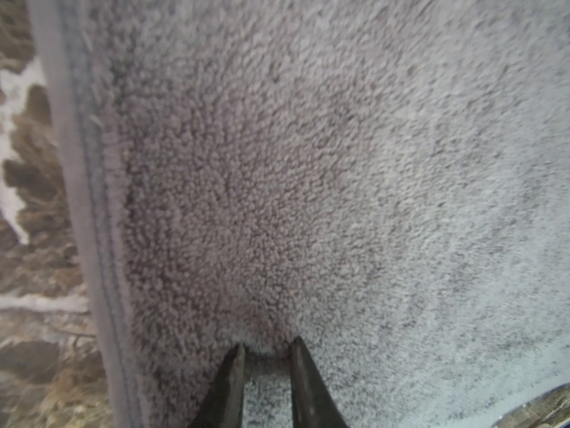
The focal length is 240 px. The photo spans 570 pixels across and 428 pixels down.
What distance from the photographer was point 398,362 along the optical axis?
0.12 m

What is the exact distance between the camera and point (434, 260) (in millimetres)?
108

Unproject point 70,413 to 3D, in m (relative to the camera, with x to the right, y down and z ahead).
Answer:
(-0.076, 0.066, 0.078)

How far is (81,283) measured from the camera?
68mm

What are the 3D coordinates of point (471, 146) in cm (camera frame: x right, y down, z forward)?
(7.0, -2.4, 9.7)

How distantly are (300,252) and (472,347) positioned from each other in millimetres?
128

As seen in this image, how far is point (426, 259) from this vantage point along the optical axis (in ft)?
0.35

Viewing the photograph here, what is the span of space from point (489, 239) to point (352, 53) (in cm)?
10.0

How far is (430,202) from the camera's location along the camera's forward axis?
0.10 meters

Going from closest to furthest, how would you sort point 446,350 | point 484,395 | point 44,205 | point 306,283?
point 44,205 < point 306,283 < point 446,350 < point 484,395

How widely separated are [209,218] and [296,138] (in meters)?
0.04

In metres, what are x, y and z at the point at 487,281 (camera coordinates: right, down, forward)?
(0.098, 0.031, 0.126)

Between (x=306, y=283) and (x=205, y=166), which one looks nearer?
(x=205, y=166)

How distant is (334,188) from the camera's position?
84mm

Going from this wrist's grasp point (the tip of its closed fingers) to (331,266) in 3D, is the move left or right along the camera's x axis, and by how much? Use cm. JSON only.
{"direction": "right", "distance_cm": 2.6}

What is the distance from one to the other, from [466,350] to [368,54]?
153mm

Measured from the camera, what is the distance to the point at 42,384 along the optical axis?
72 mm

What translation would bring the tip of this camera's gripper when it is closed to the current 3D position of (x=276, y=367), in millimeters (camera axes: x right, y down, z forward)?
(5, 7, 3)

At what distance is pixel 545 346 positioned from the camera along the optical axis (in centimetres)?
17.7

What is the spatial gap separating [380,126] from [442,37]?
32 mm

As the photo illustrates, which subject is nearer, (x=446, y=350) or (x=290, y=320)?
(x=290, y=320)

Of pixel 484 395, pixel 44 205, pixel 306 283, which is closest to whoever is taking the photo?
pixel 44 205

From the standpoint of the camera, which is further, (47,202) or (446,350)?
(446,350)

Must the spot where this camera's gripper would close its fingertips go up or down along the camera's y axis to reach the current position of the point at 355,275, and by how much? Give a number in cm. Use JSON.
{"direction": "up", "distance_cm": 2.8}

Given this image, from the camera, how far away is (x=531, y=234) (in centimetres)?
12.5

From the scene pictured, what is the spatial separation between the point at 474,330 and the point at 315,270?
0.358 ft

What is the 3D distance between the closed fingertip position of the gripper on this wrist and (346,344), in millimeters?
37
